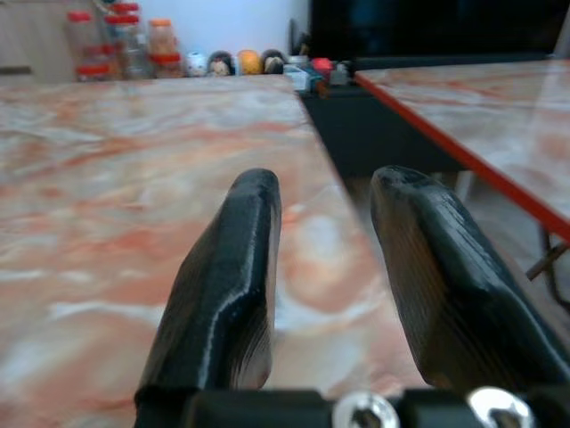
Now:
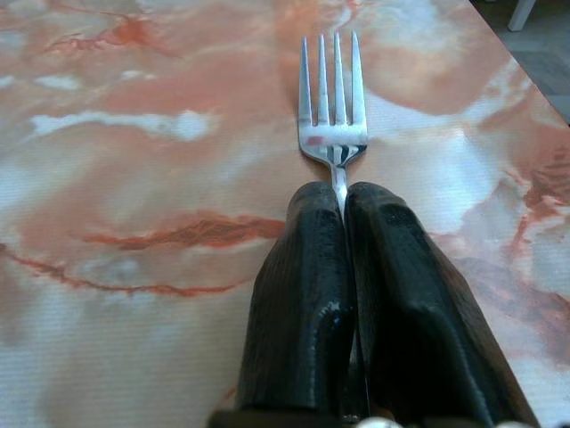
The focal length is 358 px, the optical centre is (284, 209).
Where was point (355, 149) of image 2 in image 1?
hidden
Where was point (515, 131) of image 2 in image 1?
[370, 327]
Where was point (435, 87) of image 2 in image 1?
[328, 293]
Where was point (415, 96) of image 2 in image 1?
[314, 299]
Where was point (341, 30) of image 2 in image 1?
hidden
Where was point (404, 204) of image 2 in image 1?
on the gripper
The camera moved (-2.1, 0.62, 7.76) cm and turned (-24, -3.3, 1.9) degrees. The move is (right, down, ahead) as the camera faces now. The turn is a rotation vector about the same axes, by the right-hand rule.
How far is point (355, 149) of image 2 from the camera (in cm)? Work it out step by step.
Same point in image 1: hidden, so can't triangulate
Depth by eye ≈ 11.3 cm
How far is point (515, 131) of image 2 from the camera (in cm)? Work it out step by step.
Same point in image 1: (370, 327)
Lens distortion: small
With the camera's turn undone = (370, 327) rotated by (24, 3.3, -1.9) degrees = (389, 170)
Parallax in x = 389 − 515 = -126 px
Pixels from centre = 389 − 284 = 105 px
Depth = (focal length × move right − pixels from centre × move ahead) ÷ parallax = (358 × (-2.1) − 105 × 7.76) ÷ (-126) = (-751.8 − 814.8) ÷ (-126) = -1566.6 ÷ (-126) = 12.4 cm
